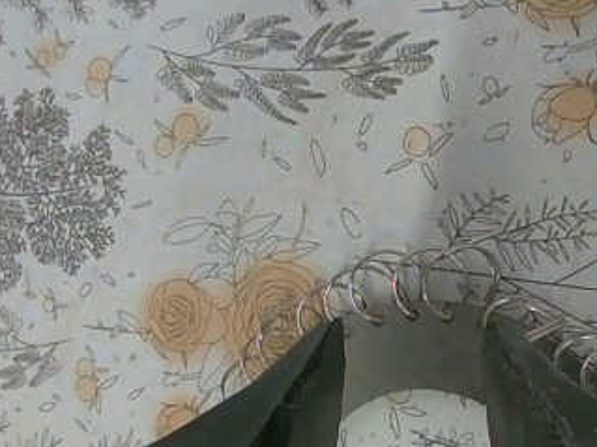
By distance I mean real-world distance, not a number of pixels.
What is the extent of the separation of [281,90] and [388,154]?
0.150 ft

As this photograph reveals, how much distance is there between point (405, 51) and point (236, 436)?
0.545 feet

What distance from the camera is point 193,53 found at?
0.271 metres

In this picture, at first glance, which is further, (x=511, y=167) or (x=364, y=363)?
(x=364, y=363)

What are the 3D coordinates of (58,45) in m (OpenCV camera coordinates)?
(-0.092, -0.069, 0.305)

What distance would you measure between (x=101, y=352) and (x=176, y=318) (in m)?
0.038

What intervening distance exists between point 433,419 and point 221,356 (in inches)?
3.14

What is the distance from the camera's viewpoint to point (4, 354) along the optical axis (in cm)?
31.5

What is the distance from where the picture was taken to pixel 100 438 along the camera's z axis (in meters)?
0.288

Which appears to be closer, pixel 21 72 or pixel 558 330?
pixel 558 330

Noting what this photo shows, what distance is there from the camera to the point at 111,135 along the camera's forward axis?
0.289 m

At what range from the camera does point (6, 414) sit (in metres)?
0.313

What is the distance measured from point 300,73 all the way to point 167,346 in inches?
4.26

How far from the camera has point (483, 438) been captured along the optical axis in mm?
211

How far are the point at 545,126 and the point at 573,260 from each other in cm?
4.0

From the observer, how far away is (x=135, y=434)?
27.9cm

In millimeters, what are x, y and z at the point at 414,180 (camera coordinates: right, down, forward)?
(36, -13, 225)

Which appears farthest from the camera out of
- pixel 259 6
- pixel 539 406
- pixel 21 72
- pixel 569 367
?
pixel 21 72

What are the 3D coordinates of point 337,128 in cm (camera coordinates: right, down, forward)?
(1.3, -3.1, 24.0)

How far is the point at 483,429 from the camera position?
211 millimetres

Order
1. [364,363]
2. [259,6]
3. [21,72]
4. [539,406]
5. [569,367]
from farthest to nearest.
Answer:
[21,72] > [259,6] > [364,363] > [569,367] > [539,406]

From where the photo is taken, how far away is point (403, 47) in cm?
22.9

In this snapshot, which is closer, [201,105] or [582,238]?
[582,238]
